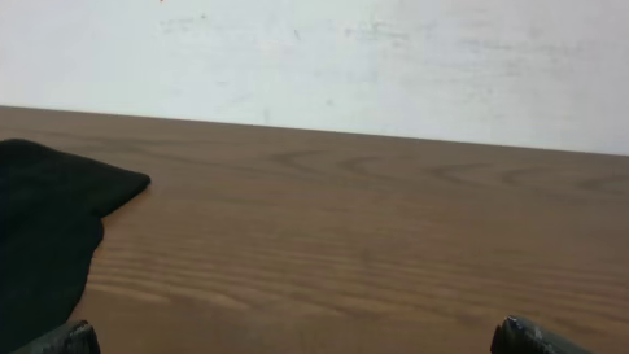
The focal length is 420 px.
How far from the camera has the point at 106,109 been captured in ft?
2.01

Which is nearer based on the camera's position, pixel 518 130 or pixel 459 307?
pixel 459 307

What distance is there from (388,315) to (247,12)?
1.366ft

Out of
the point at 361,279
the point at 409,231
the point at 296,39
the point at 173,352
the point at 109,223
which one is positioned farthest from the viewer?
the point at 296,39

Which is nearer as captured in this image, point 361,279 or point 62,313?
point 62,313

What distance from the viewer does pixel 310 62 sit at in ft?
1.90

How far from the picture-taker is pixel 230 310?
31.3 centimetres

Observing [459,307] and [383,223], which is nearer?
[459,307]

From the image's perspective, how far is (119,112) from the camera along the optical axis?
61.6 cm

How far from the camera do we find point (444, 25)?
1.825 ft

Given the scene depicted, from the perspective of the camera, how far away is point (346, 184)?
19.49 inches

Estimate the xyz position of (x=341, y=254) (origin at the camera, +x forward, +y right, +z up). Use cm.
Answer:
(38.3, 2.4, -7.1)

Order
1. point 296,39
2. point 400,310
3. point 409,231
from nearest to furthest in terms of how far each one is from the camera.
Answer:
point 400,310 → point 409,231 → point 296,39

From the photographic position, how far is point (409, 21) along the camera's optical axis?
1.818 ft

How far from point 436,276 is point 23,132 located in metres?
0.54

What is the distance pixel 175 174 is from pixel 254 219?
4.98 inches

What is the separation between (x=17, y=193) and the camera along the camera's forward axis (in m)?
0.40

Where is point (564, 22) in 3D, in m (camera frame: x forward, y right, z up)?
(0.556, 0.320, 0.198)

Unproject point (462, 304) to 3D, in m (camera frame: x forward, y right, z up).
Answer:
(0.343, 0.120, -0.104)

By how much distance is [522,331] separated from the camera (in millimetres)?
87

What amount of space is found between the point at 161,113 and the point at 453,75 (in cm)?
41.9

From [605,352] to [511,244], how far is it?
12.7cm

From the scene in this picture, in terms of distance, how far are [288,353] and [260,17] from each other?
42.6 cm
